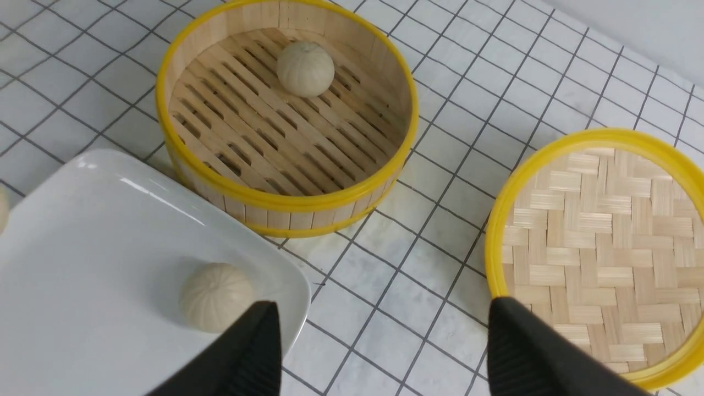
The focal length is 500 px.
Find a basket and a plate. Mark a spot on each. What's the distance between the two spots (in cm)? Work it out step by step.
Basket: at (289, 158), depth ≈ 43.9 cm
Plate: at (113, 232), depth ≈ 40.5 cm
Gap in the image plane ≈ 15.1 cm
Depth gap = 43.9 − 40.5 = 3.4 cm
Distance = √(gap in the image plane² + depth gap²) = √(15.1² + 3.4²) = 15.5 cm
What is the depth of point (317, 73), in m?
0.447
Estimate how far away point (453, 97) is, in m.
0.530
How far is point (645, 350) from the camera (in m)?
0.417
